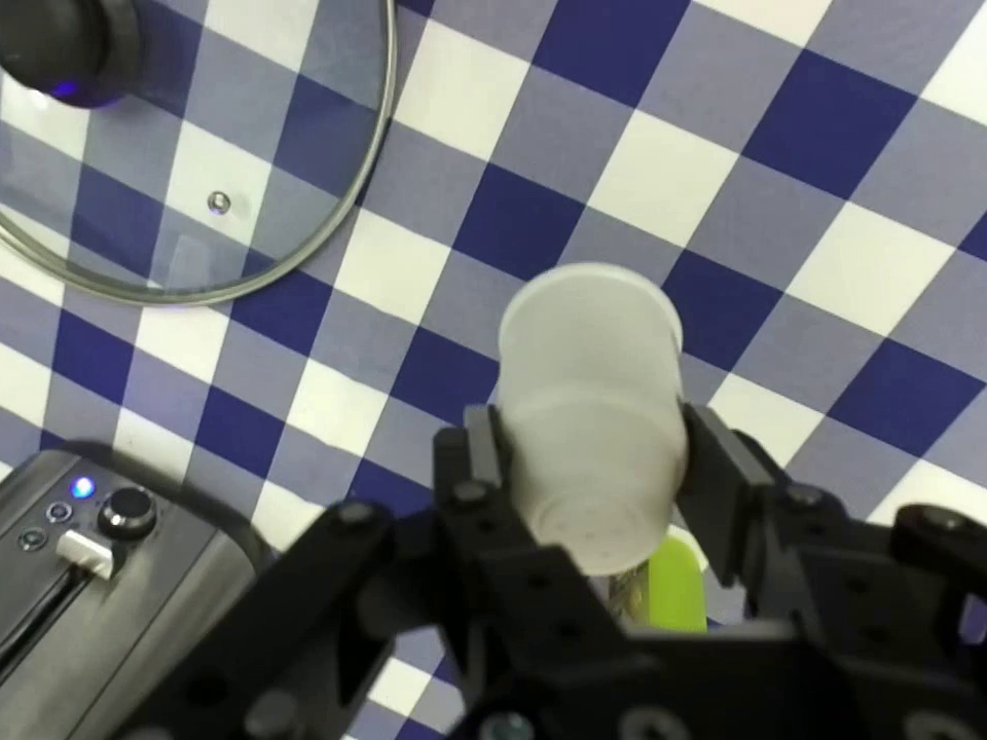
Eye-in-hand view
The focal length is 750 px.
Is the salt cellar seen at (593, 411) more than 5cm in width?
No
